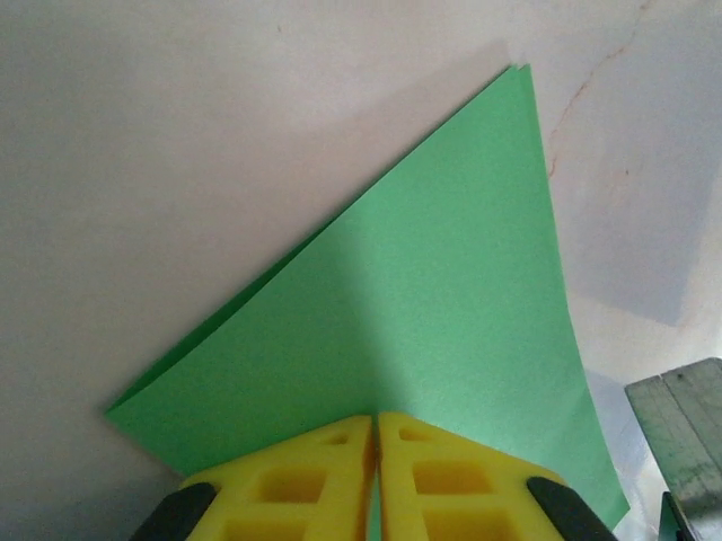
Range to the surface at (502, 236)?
About 10.2 centimeters.
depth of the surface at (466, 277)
About 9.8 centimeters.
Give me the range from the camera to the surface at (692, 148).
About 16.4 centimeters.
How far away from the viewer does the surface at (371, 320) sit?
About 8.3 centimeters.
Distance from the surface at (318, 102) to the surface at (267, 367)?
About 4.2 centimeters.
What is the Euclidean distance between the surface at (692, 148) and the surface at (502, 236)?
About 11.6 centimeters.
